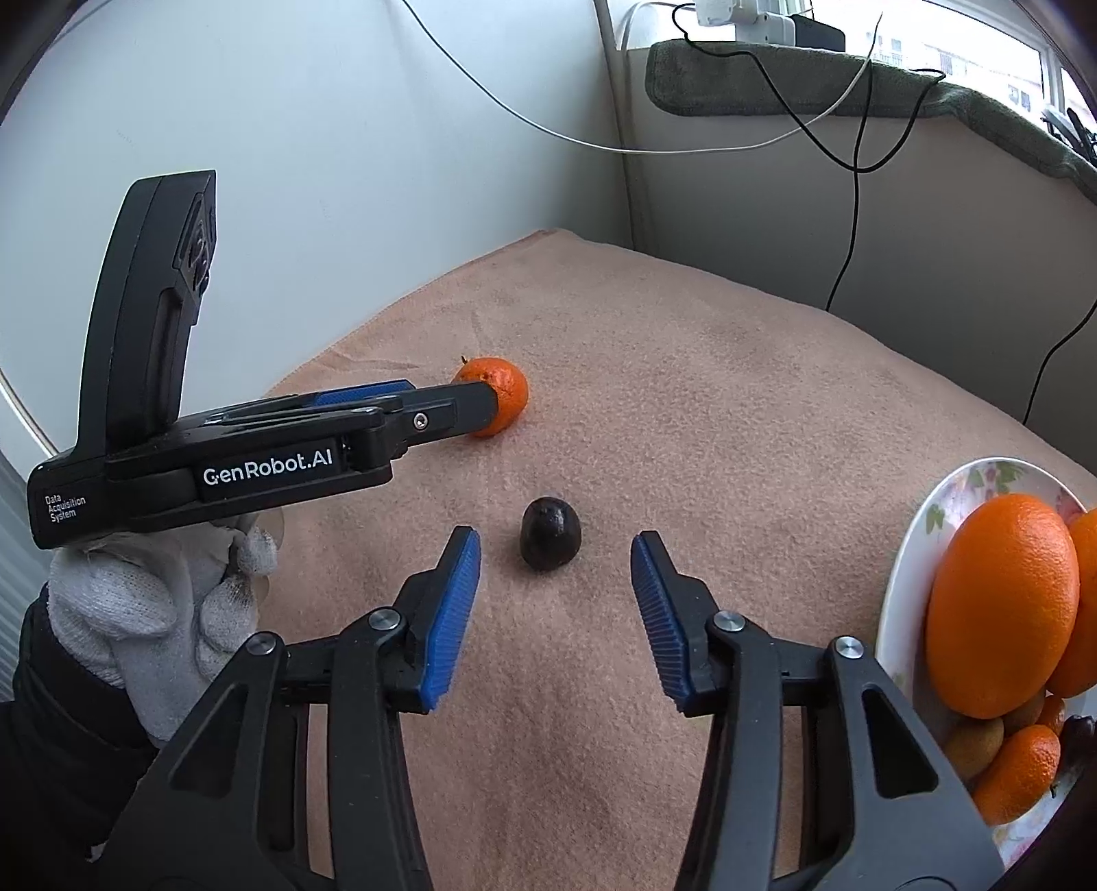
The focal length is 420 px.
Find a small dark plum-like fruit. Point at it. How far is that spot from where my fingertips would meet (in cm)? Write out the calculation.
Where the fingertips would meet: pixel (553, 550), depth ≈ 12.9 cm
Small dark plum-like fruit: pixel (552, 533), depth ≈ 15.4 cm
Ahead = object depth - fingertip depth = 15.4 - 12.9 = 2.5 cm
Right of the fingertips ≈ 0.0 cm
Down from the fingertips ≈ 0.0 cm
Distance = sqrt(ahead^2 + right^2 + down^2) = sqrt(2.5^2 + 0.0^2 + 0.0^2) = 2.5 cm
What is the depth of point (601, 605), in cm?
14.8
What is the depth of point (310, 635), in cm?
15.0
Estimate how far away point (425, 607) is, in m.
0.08
